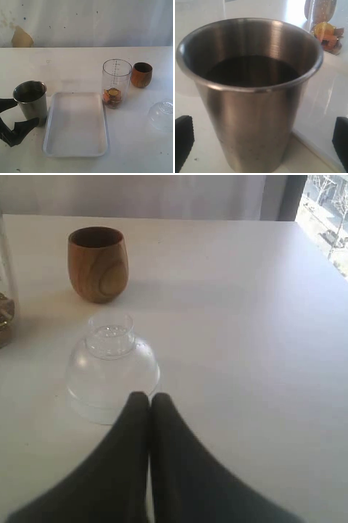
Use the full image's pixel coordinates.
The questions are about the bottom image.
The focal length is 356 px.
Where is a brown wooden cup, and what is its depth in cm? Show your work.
Position in the image: (98, 262)
Edges: (97, 226), (97, 303)
Apparent size = 303 - 226 = 77 px
Physical size ≈ 9.3 cm
Distance from the camera = focal length · physical size / apparent size = 356 · 9.3 / 77 = 43.0 cm
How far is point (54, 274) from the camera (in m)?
0.516
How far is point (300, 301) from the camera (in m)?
0.463
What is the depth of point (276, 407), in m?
0.318
